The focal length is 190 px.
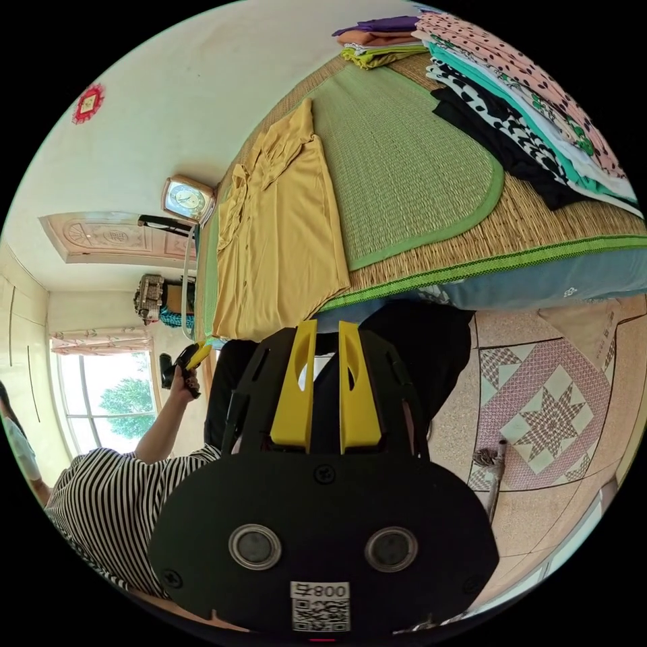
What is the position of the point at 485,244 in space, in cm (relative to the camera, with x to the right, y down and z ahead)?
(16.0, -8.3, 13.8)

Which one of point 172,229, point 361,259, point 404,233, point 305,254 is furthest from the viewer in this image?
point 172,229

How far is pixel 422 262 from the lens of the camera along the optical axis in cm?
18.4

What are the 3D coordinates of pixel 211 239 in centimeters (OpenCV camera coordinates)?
(-62.3, -48.0, 84.9)

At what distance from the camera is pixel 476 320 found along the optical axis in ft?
1.906

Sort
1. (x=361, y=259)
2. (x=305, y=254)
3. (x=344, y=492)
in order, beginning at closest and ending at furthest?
1. (x=344, y=492)
2. (x=361, y=259)
3. (x=305, y=254)

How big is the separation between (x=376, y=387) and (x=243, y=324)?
1.549ft

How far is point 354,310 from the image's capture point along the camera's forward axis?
29.1cm

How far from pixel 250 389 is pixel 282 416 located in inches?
0.74

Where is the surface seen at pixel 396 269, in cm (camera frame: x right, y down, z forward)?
(8.3, -6.8, 20.7)

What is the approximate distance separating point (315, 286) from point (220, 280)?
0.529 meters

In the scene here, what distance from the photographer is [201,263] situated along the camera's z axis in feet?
3.280

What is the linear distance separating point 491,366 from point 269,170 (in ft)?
3.257

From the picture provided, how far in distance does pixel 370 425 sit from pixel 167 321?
132.41 inches

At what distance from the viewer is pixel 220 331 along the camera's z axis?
57.3cm

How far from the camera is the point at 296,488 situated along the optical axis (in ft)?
0.133

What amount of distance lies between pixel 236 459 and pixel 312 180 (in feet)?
1.388

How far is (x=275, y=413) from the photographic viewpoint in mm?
66

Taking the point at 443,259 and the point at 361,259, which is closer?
the point at 443,259

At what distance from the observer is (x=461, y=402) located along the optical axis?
61.4 centimetres

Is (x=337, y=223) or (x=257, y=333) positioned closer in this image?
(x=337, y=223)

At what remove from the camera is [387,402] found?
0.230 feet
